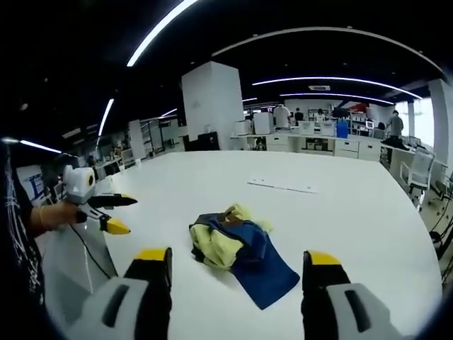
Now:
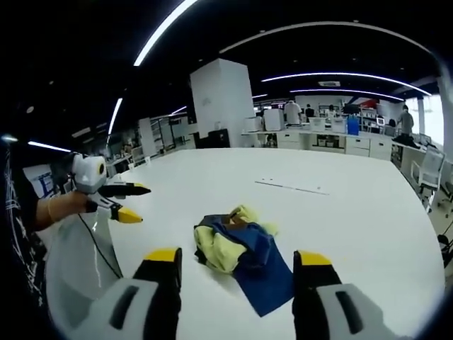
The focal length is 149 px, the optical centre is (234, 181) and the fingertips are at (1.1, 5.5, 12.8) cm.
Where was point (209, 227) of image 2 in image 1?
[205, 225]
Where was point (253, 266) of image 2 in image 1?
[251, 260]
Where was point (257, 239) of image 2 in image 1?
[253, 235]
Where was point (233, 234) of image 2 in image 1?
[230, 231]
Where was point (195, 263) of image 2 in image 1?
[192, 261]
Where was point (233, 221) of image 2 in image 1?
[228, 219]
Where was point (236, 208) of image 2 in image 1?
[231, 207]
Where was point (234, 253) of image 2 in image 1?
[232, 248]
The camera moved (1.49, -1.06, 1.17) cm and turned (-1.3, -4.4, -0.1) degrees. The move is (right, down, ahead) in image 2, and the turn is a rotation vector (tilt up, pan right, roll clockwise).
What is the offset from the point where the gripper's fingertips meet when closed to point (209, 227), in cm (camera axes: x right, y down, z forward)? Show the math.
In image 1: (205, 225)
Lens distortion: small
Without the rotation = (205, 225) rotated by (1.3, 4.4, 0.1) degrees = (217, 221)
Shift in x = 217 - 209 = 8 px, too small to triangulate
Depth ~ 31.3 cm
Right of the camera ~ -5.6 cm
Down from the camera ~ 9.9 cm
From the fingertips = (right, down, depth) - fingertips = (-5.6, 9.9, 31.3) - (1.1, 5.5, 12.8) = (-6.7, 4.4, 18.5) cm
Between the fingers? no
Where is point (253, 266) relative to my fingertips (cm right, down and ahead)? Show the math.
In image 1: (251, 260)
Lens distortion: too large to triangulate
Depth ~ 22.7 cm
Right of the camera ~ 3.3 cm
Down from the camera ~ 14.7 cm
From the fingertips = (right, down, depth) - fingertips = (3.3, 14.7, 22.7) - (1.1, 5.5, 12.8) = (2.2, 9.2, 9.9) cm
Between the fingers? no
